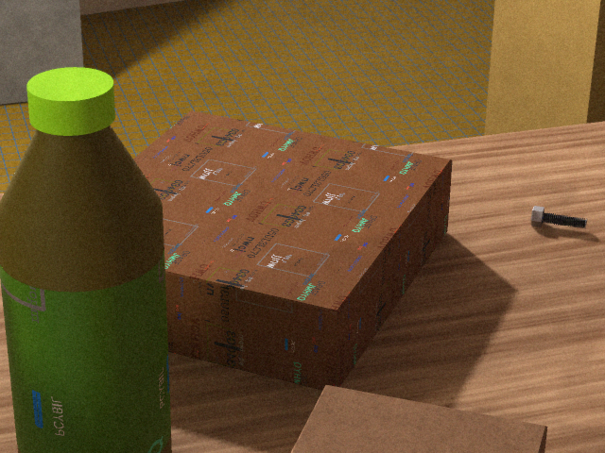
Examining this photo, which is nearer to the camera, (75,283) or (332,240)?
(75,283)

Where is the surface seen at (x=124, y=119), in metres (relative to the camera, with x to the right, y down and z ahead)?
(-0.295, -0.177, 2.428)

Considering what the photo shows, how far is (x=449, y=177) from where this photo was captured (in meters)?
0.744

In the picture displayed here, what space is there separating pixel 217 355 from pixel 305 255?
5.9 cm

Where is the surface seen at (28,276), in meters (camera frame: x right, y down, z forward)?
(-0.097, 0.018, 0.519)

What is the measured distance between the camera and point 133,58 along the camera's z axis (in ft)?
8.731

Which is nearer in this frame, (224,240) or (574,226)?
(224,240)

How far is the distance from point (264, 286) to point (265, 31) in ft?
7.187

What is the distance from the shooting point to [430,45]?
8.962 ft

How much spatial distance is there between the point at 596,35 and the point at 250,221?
1.154 meters

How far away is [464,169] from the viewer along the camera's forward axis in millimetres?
827

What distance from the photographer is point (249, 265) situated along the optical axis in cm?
64.6

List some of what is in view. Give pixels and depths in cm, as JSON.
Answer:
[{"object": "bottle", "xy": [83, 279], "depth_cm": 51.6}]

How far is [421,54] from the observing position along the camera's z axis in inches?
106.07

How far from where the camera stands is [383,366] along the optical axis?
0.653m

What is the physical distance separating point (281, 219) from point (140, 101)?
184.0 centimetres

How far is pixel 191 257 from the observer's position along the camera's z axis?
652 millimetres

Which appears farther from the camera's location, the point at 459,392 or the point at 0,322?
the point at 0,322
